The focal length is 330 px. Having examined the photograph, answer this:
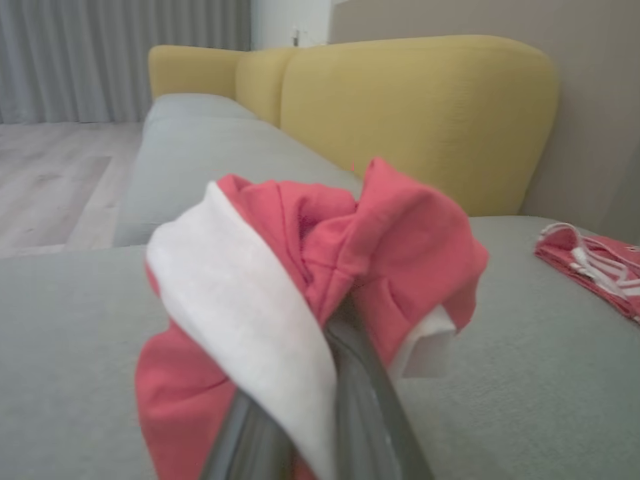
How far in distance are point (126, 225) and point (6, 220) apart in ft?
3.592

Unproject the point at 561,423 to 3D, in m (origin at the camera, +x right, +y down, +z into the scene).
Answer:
(0.176, 0.134, 0.228)

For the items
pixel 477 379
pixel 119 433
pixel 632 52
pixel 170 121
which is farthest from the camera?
pixel 170 121

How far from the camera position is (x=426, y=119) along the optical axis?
0.685 m

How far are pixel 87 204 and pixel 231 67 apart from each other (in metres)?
1.682

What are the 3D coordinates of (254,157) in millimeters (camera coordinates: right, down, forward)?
(-172, -217, 859)

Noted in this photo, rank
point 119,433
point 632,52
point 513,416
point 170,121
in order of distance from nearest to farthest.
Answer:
point 119,433 < point 513,416 < point 632,52 < point 170,121

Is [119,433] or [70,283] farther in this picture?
[70,283]

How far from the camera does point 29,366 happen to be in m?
0.223

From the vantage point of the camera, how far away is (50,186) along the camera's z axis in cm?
154.9

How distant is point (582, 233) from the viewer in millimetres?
607

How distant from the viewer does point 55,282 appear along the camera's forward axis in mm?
319

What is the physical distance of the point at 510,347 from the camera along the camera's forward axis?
28.5 centimetres

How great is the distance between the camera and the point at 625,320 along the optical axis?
1.124 feet

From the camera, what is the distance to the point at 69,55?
9.325ft

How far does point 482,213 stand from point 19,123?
3.949 m

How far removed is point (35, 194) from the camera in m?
1.459

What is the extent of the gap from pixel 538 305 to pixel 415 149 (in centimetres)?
45.7

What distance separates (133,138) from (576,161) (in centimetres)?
289.5

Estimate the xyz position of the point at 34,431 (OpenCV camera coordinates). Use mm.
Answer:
(-177, 118, 183)

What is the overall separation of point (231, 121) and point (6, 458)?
135.1 cm

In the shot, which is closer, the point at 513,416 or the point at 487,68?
the point at 513,416

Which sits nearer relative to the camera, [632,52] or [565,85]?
[632,52]
